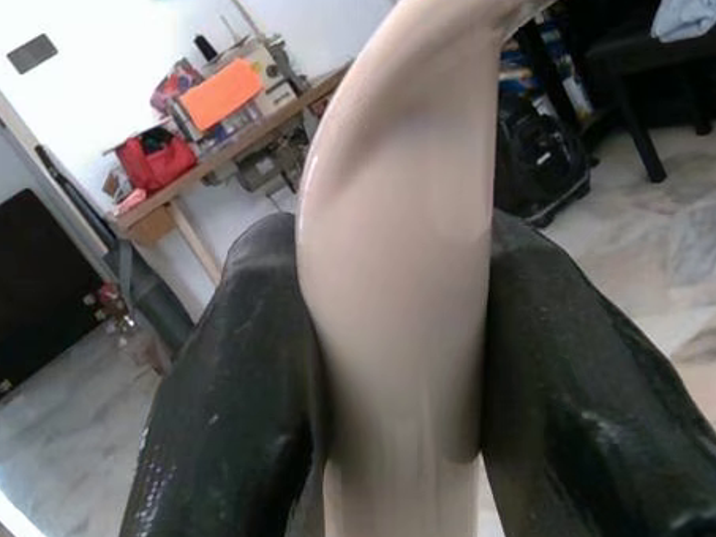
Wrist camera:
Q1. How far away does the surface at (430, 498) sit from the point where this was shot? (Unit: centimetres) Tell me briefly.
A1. The surface at (430, 498) is at a depth of 8.4 centimetres.

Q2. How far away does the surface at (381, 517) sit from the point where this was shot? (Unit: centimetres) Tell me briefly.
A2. The surface at (381, 517) is at a depth of 8.5 centimetres.

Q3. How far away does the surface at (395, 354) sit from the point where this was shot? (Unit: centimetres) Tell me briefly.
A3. The surface at (395, 354) is at a depth of 7.1 centimetres.

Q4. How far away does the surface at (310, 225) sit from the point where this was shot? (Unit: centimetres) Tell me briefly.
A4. The surface at (310, 225) is at a depth of 6.6 centimetres.

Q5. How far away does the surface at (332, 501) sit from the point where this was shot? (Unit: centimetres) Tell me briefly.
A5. The surface at (332, 501) is at a depth of 8.6 centimetres.

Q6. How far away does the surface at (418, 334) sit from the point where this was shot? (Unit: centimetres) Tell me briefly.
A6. The surface at (418, 334) is at a depth of 7.0 centimetres.

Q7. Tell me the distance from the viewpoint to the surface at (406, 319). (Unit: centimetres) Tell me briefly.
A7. The surface at (406, 319) is at a depth of 6.9 centimetres.

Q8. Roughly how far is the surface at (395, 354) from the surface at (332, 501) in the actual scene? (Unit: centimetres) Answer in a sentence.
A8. The direct distance between the surface at (395, 354) and the surface at (332, 501) works out to 2.8 centimetres.

